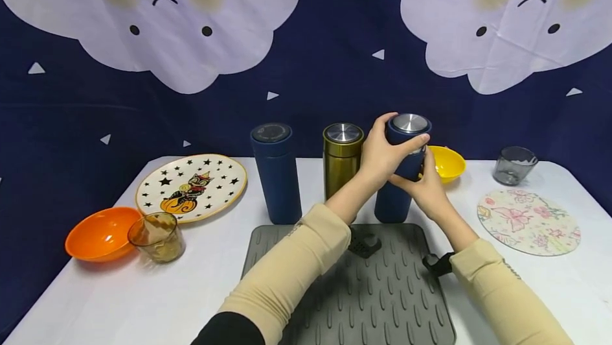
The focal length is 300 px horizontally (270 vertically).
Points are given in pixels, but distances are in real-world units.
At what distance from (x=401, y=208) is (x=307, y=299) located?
244 millimetres

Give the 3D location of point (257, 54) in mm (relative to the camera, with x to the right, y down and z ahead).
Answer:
(-89, -241, 559)

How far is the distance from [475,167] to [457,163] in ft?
0.340

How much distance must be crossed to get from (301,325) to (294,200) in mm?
224

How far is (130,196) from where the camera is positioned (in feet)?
2.159

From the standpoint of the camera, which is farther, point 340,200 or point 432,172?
point 432,172

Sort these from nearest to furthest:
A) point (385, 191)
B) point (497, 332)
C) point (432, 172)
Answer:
1. point (497, 332)
2. point (432, 172)
3. point (385, 191)

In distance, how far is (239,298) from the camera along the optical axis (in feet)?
1.061

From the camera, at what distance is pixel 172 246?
53.4 centimetres

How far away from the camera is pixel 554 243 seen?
0.520m

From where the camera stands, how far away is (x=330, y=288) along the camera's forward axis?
491 mm

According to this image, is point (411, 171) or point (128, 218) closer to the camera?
point (411, 171)

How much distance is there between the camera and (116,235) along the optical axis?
0.568 meters

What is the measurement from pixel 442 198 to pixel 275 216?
30.6 centimetres

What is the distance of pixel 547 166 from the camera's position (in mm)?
683

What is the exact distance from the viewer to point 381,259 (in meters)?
0.522

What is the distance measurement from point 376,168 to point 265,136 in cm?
17.2

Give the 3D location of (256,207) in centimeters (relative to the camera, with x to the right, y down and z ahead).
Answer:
(-9.8, 7.6, 62.6)

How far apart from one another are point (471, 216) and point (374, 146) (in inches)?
12.30

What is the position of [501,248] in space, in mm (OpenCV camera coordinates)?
(347, 150, 522)

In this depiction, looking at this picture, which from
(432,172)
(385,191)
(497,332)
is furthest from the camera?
(385,191)

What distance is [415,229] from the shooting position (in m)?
0.559

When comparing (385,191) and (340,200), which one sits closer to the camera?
(340,200)
